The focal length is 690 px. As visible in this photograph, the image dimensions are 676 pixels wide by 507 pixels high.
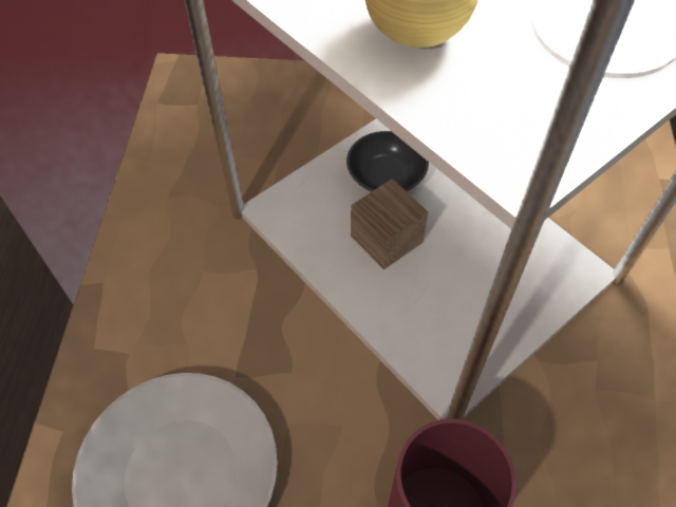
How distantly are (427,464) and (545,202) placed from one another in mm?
317

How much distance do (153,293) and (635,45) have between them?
0.47m

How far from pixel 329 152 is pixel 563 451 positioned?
0.38 meters

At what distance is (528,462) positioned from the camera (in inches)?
22.95

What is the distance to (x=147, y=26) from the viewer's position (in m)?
2.25

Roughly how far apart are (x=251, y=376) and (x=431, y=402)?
0.16 metres

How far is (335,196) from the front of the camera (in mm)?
725

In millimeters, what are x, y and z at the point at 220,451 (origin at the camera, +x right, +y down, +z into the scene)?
(-99, 167, 585)

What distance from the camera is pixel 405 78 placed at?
40.1 cm

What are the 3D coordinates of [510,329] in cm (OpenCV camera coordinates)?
(15.9, 7.0, 63.9)

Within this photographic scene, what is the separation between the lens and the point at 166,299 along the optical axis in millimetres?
671

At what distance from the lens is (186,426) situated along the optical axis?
0.60 m

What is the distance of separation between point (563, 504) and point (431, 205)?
1.014 feet

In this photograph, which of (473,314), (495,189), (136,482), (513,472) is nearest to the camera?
(495,189)

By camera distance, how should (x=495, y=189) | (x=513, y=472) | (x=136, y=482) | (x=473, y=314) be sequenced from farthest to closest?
(x=473, y=314)
(x=136, y=482)
(x=513, y=472)
(x=495, y=189)

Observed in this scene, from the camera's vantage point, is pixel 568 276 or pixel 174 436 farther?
pixel 568 276

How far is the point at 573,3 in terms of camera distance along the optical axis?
1.415 feet

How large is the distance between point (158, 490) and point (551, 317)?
0.38 m

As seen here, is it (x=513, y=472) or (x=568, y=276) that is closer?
(x=513, y=472)

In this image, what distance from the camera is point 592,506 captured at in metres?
0.56

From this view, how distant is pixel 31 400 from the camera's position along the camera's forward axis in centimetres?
132.6

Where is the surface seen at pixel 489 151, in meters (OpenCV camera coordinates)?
(0.081, -0.054, 0.371)
